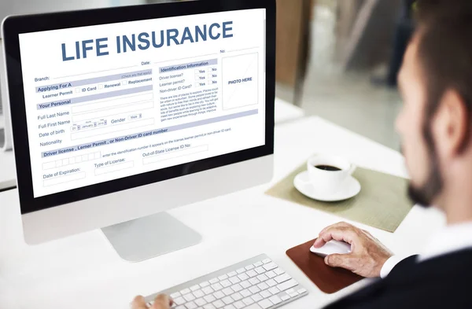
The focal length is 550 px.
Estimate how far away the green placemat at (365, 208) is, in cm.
135.9
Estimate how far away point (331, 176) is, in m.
1.353
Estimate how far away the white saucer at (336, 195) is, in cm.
137.5
